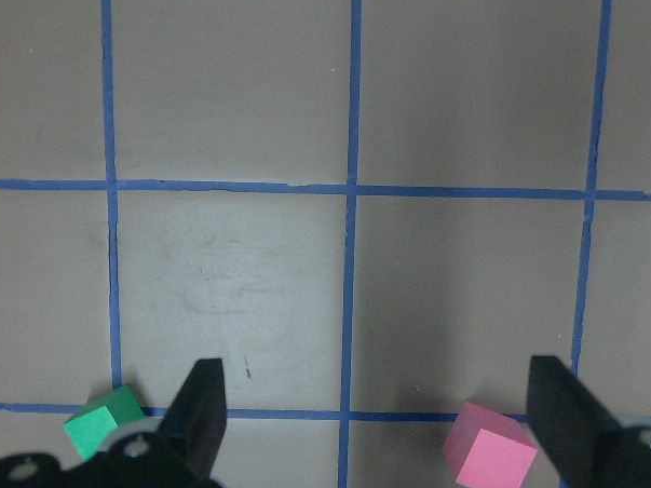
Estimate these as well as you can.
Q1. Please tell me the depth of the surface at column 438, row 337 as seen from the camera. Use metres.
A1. The depth is 0.519 m.

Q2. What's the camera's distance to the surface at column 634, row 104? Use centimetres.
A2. Its depth is about 48.5 cm.

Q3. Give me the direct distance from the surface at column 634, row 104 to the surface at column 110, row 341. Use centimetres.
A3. Close to 57.6 cm.

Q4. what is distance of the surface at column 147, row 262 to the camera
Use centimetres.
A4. Approximately 51.6 cm.

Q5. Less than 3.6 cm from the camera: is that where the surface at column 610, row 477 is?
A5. No.

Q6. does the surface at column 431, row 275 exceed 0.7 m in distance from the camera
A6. No.

